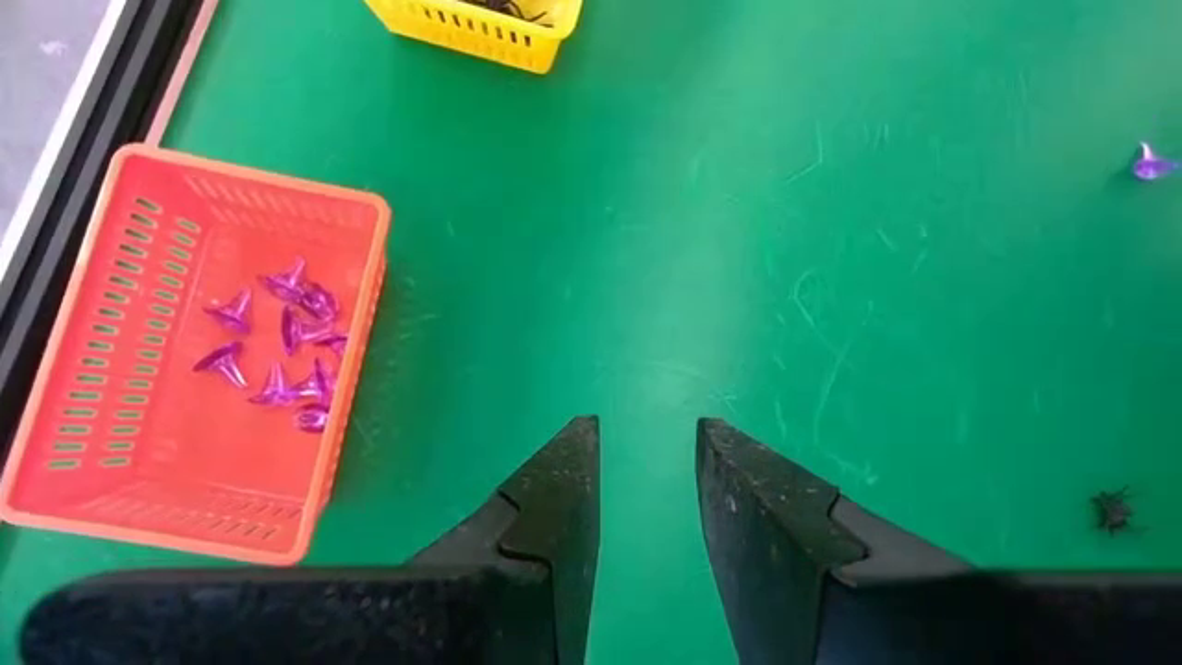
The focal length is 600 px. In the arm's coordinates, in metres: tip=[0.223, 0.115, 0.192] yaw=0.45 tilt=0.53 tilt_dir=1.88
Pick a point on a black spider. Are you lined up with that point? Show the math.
Black spider: at (1112, 508)
Going straight down, the gripper lands at: (587, 446)
Gap right in the picture ≈ 0.291 m
Gap up in the picture ≈ -0.037 m
Picture right, in the arm's axes = (cos(yaw), sin(yaw)) = (cos(0.45), sin(0.45)) = (0.900, 0.435)
Picture up, in the arm's axes = (-sin(yaw), cos(yaw)) = (-0.435, 0.900)
Move = gap right × picture right + gap up × picture up = 0.291 × (0.900, 0.435) + (-0.037) × (-0.435, 0.900) = (0.278, 0.093) m
Goal = tip + move = (0.223, 0.115) + (0.278, 0.093) = (0.501, 0.208) m
Length of the move = √(0.278² + 0.093²) = 0.293 m
Lined up (within 0.02 m)? 0.293 ≥ 0.02, so no
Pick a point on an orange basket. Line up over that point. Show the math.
Orange basket: at (109, 425)
Going straight down, the gripper lands at: (587, 446)
Gap right in the picture ≈ -0.211 m
Gap up in the picture ≈ 0.009 m
Picture right, in the arm's axes = (cos(yaw), sin(yaw)) = (cos(0.45), sin(0.45)) = (0.900, 0.435)
Picture up, in the arm's axes = (-sin(yaw), cos(yaw)) = (-0.435, 0.900)
Move = gap right × picture right + gap up × picture up = -0.211 × (0.900, 0.435) + 0.009 × (-0.435, 0.900) = (-0.194, -0.084) m
Goal = tip + move = (0.223, 0.115) + (-0.194, -0.084) = (0.029, 0.031) m
Length of the move = √((-0.194)² + (-0.084)²) = 0.211 m
Lined up before moving (within 0.02 m)? 0.211 ≥ 0.02, so no
